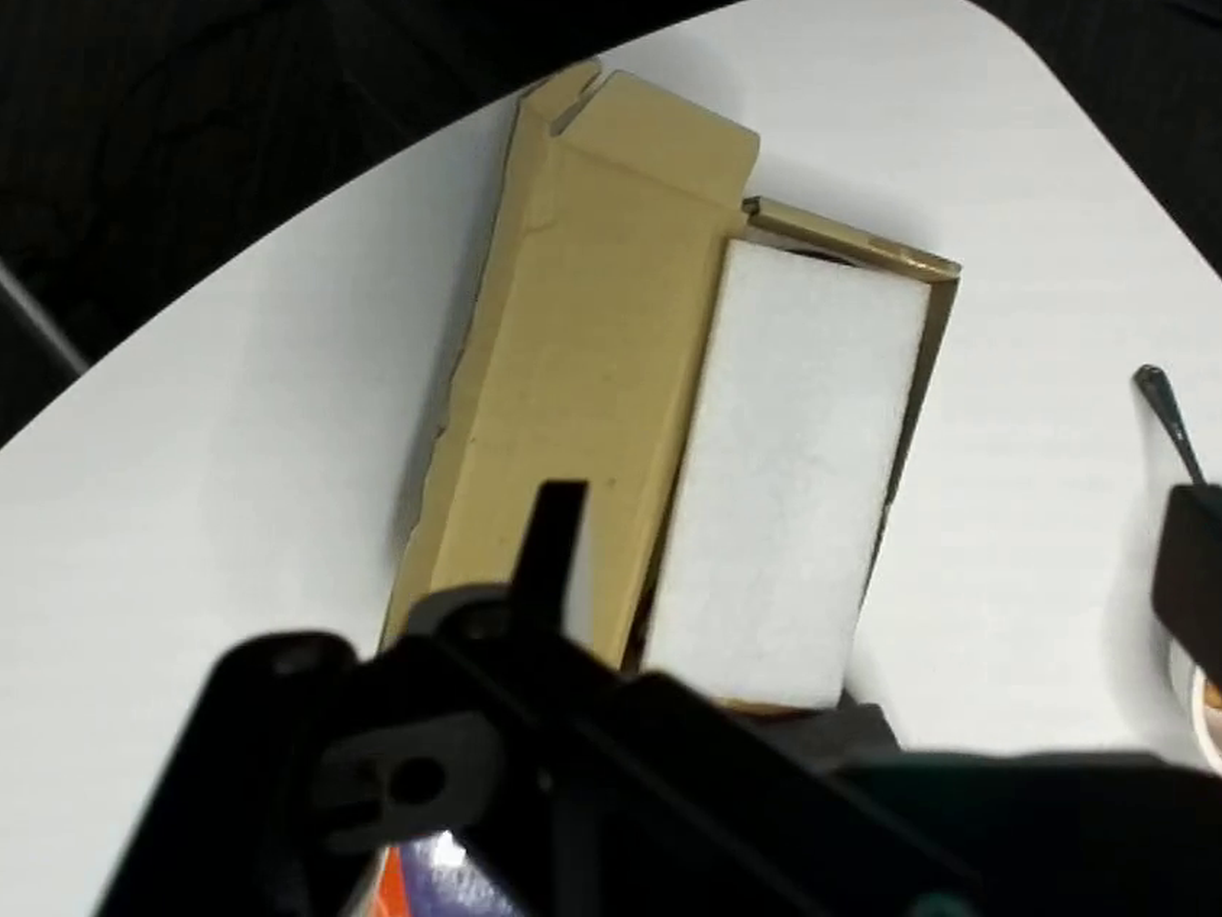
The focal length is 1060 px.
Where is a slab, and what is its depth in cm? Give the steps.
Location: (799, 467)
Edges: (737, 696), (833, 262)
Size in pixels = sqrt((833 - 737)**2 + (696 - 262)**2) = 444 px
Real size ~ 22.8 cm
Depth = focal length * real size / size in pixels = 1060 * 22.8 / 444 = 54.4 cm
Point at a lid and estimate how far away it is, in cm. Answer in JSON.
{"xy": [598, 336], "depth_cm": 49.4}
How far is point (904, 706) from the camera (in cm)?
64.0
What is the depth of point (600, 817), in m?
0.095
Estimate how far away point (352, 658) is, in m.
0.112
